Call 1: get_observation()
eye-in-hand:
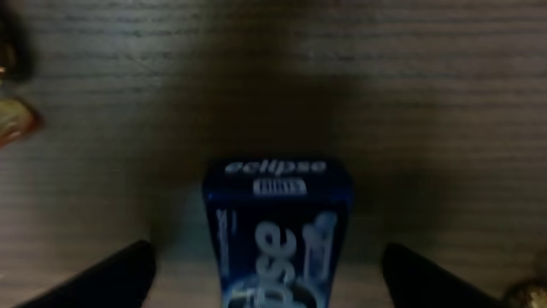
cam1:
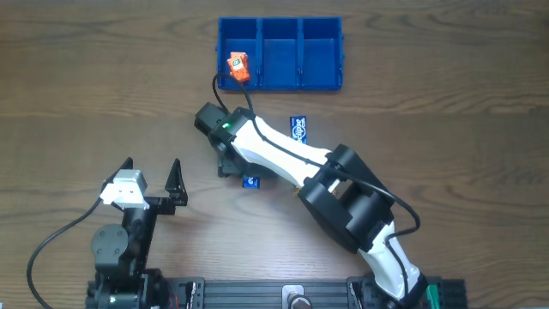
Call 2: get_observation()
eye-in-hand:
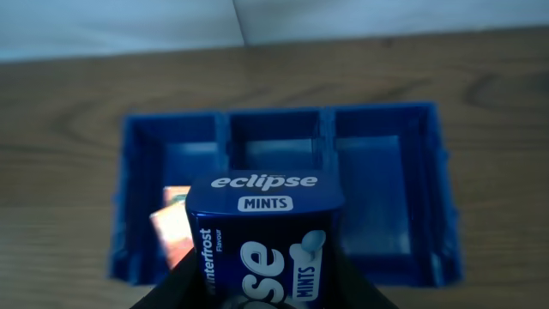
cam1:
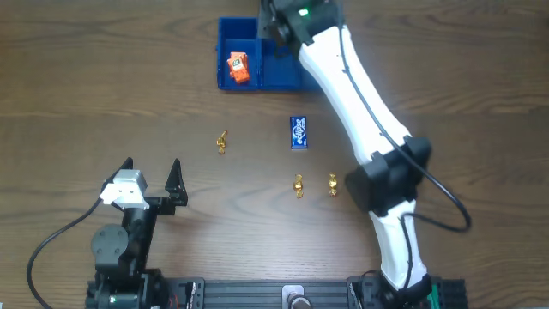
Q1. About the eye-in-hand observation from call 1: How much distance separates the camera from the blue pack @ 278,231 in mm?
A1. 68

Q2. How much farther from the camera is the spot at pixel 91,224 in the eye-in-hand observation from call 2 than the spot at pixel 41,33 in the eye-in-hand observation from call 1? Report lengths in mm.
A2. 261

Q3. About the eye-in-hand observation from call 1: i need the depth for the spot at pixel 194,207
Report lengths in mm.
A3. 94

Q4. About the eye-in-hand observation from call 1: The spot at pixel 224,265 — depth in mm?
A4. 72

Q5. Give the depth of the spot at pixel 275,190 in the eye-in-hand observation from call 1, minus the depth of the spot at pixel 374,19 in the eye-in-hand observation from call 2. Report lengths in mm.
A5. -258

